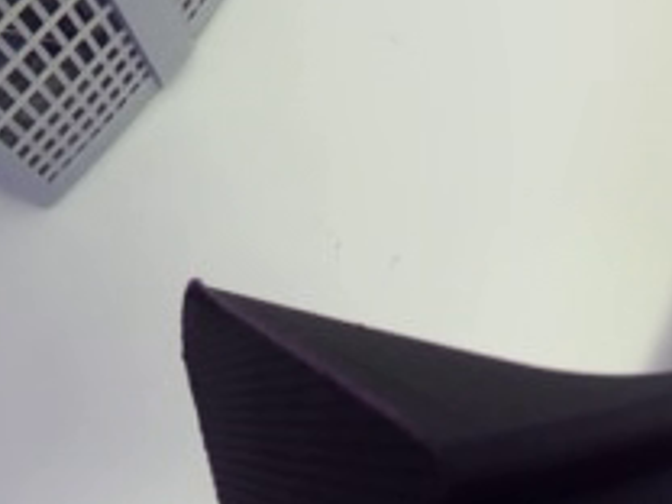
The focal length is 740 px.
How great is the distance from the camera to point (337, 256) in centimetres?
24.8

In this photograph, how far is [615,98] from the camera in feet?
0.842

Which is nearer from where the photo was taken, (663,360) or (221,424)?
(221,424)

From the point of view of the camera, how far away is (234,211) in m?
0.253

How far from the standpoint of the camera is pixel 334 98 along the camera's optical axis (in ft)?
0.858

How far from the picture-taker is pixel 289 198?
0.832 ft

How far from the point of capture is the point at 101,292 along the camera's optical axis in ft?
0.814

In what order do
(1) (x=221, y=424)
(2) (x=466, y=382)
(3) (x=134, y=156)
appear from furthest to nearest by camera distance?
(3) (x=134, y=156) > (1) (x=221, y=424) > (2) (x=466, y=382)

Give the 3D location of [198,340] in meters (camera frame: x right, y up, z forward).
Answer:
(-0.023, -0.015, 0.123)

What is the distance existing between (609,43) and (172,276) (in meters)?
0.183

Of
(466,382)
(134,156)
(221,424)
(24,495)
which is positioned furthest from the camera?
(134,156)

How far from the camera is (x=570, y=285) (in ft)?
0.795

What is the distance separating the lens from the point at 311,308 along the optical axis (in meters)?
0.244

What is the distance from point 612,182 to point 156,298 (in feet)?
0.540

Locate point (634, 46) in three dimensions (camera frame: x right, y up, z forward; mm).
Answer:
(120, 70, 261)

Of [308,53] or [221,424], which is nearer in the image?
[221,424]

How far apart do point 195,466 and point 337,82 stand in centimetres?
14.2

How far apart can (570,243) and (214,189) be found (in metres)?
0.127

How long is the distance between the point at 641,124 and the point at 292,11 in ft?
0.463

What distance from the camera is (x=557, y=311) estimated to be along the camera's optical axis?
24.0 cm

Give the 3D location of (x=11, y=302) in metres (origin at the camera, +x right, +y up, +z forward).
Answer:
(-0.115, -0.021, 0.248)

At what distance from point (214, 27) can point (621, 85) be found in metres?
0.159

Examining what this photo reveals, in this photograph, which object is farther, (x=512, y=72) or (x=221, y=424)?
(x=512, y=72)
